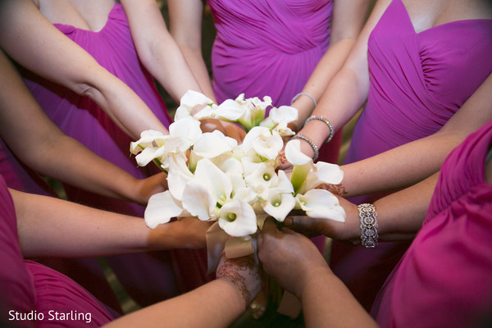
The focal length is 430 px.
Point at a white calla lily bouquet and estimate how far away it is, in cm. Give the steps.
Pixel: (234, 171)
Edges: (130, 150), (339, 183)
Size in pixels = sqrt((339 - 130)^2 + (183 - 150)^2) = 212 px
True size: about 24.3 cm
Distance = focal length * true size / size in pixels = 430 * 24.3 / 212 = 49.3 cm
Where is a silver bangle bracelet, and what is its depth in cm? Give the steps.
Pixel: (368, 225)
Edges: (366, 203), (370, 248)
Size in pixels = sqrt((370 - 366)^2 + (248 - 203)^2) = 45 px
True size: about 6.4 cm
Distance = focal length * true size / size in pixels = 430 * 6.4 / 45 = 61.2 cm
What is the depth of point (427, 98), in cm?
70.4
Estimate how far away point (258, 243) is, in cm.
58.4
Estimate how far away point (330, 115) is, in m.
0.78
